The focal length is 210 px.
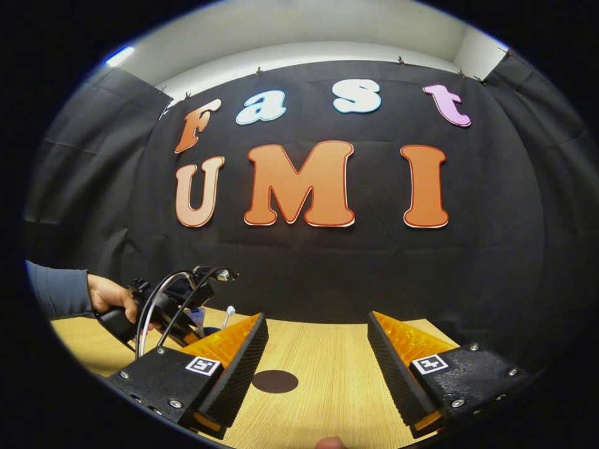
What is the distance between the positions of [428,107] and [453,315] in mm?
823

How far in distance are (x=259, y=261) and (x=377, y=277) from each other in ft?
1.22

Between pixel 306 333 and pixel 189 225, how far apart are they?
62.8 cm

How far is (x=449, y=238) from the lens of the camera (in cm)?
45.8

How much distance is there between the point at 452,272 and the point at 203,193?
3.048 ft

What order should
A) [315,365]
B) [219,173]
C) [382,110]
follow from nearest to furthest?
[315,365] < [382,110] < [219,173]

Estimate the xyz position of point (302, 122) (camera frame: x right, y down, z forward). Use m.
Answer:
(0.005, -0.412, 0.627)

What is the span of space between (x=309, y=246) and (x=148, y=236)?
0.85 metres

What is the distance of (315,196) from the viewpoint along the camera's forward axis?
587mm

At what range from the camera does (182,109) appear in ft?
2.84

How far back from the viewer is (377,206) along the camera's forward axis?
53.0 cm

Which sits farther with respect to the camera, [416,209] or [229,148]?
[229,148]

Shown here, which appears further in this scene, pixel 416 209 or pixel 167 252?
pixel 167 252

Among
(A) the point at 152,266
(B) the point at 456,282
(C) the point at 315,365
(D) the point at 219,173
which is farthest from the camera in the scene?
(A) the point at 152,266

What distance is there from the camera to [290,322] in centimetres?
57.9

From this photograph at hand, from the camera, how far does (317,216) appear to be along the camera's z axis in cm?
58.2

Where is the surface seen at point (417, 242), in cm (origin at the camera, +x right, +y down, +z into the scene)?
(33.0, 5.5, 49.1)

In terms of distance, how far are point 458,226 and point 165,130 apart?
4.963 feet

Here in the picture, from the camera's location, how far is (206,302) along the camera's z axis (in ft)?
2.25

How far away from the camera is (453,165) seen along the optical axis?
45.6 centimetres

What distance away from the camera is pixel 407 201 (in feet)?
1.65

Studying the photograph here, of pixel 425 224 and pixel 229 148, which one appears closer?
pixel 425 224

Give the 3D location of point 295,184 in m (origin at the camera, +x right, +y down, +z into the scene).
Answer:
(-0.014, -0.141, 0.608)
